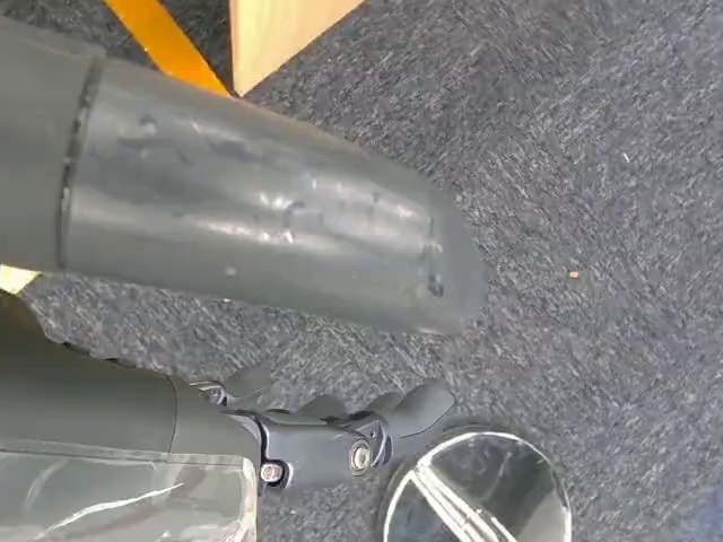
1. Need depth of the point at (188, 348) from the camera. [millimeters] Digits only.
668
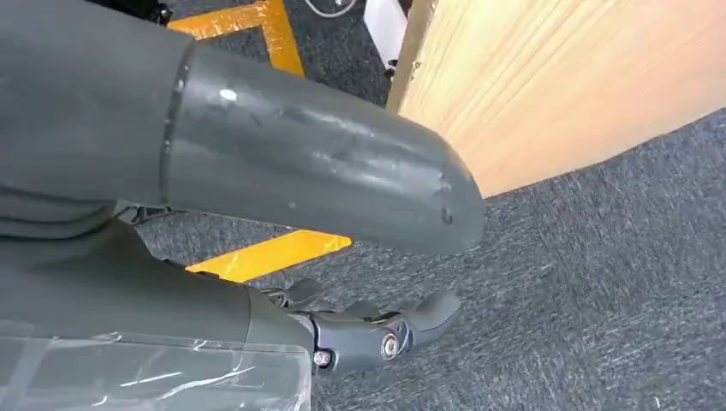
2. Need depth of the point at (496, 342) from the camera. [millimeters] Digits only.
675
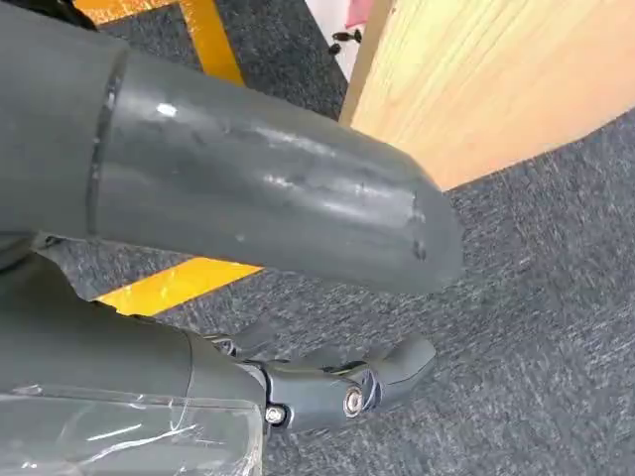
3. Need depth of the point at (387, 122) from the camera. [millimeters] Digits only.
299
